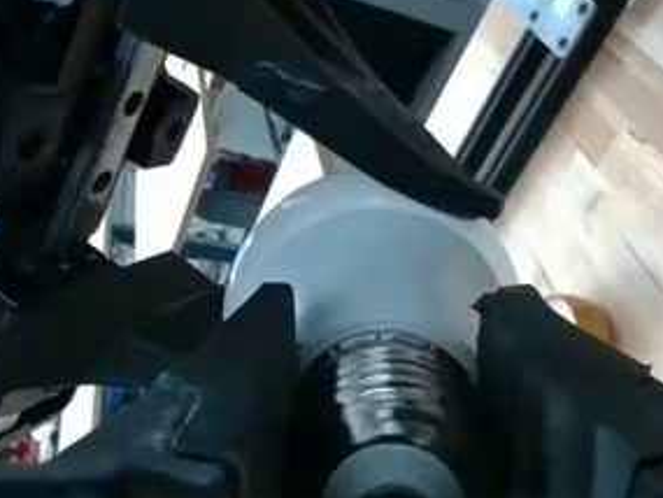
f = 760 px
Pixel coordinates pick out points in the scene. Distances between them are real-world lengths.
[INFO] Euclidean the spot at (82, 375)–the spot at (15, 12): 3 inches.
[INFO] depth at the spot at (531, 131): 24 inches.
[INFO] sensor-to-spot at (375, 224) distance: 5 inches.
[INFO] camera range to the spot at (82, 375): 7 inches.
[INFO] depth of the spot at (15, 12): 6 inches.
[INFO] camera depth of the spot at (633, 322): 20 inches.
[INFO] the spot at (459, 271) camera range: 5 inches.
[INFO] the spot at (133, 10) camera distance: 5 inches.
